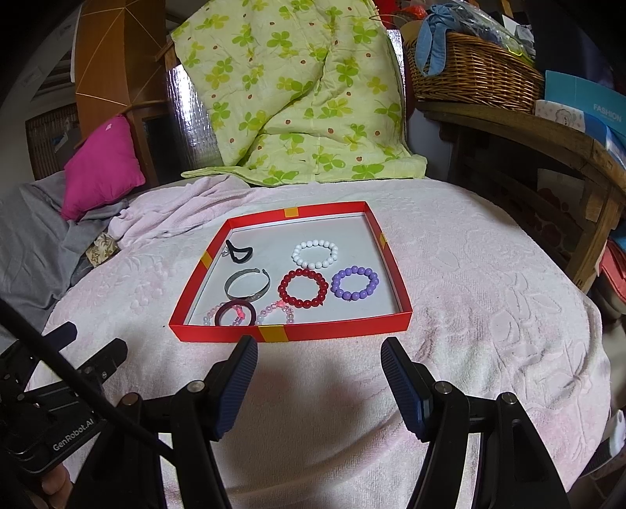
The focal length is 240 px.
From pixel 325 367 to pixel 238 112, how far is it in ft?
2.961

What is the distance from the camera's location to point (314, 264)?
32.2 centimetres

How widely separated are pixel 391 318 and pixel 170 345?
258 mm

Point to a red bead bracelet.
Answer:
(303, 288)

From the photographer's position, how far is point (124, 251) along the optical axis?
0.493 meters

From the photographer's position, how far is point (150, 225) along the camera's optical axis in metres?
0.532

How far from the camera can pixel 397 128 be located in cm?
73.2

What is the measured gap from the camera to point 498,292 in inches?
10.15

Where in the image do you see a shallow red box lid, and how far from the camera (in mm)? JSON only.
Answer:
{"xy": [333, 331], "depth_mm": 228}

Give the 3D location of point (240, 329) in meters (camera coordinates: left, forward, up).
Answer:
(0.077, 0.226, -0.053)

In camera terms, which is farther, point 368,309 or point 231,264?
point 231,264

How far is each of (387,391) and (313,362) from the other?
75mm

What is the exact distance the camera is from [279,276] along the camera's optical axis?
0.318 m

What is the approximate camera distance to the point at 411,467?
5.19 inches

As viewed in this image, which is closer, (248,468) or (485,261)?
(248,468)

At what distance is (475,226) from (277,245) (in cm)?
37.2

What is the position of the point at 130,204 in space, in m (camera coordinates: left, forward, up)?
(0.615, 0.589, 0.236)

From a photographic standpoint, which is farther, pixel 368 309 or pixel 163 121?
pixel 163 121

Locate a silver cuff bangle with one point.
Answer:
[247,285]

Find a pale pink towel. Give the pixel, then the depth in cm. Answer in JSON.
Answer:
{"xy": [470, 298], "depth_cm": 26.1}

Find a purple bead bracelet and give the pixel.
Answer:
(355, 283)

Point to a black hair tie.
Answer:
(239,251)

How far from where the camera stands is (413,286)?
11.40 inches
